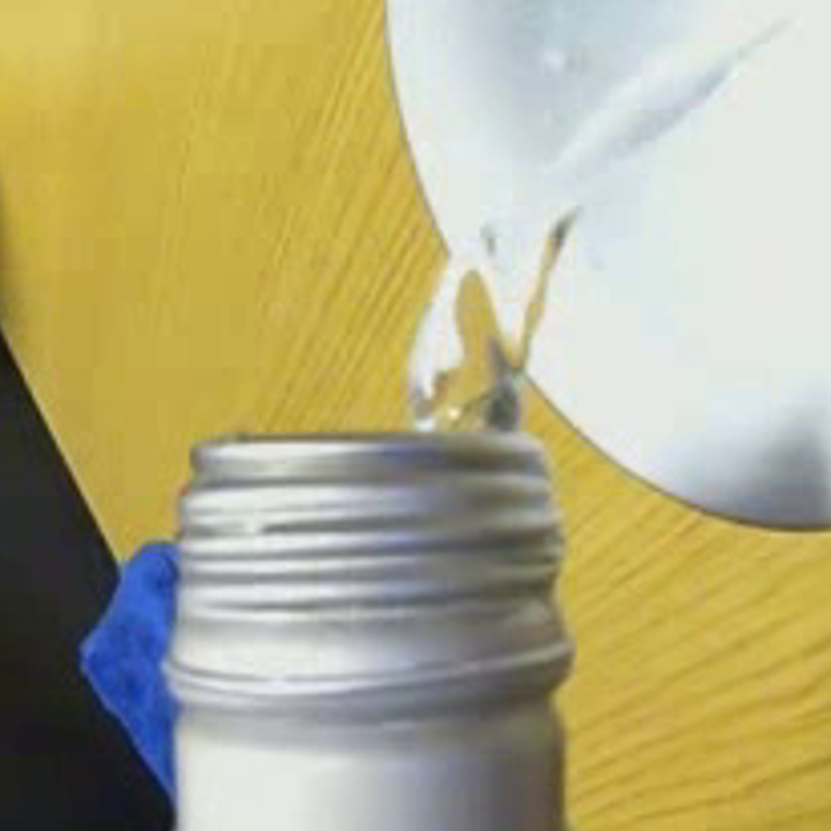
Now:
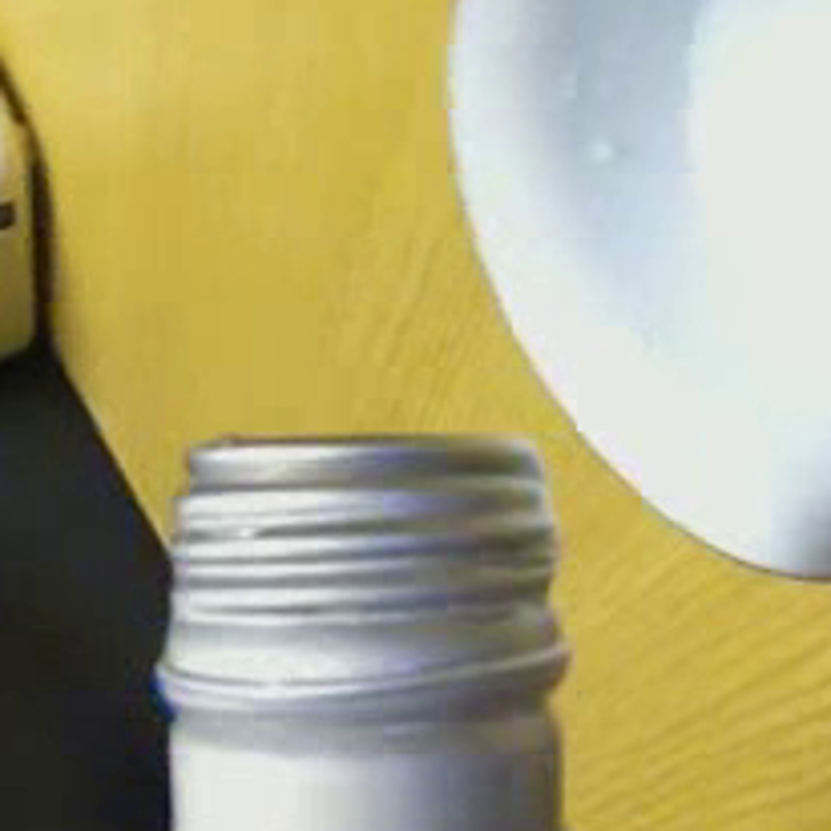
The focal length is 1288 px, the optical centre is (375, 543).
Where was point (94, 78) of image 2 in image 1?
[39, 32]
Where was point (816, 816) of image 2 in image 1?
[744, 819]
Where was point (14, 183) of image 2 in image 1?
out of view
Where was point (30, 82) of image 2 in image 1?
out of view
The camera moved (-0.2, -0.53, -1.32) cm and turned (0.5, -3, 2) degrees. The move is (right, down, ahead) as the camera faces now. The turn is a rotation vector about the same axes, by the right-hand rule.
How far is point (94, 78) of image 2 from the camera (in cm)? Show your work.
Same point in image 1: (39, 32)
Lens distortion: too large to triangulate
Depth ≈ 40.7 cm
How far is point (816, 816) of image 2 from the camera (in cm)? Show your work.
Same point in image 1: (744, 819)
Lens distortion: too large to triangulate
Depth ≈ 22.2 cm
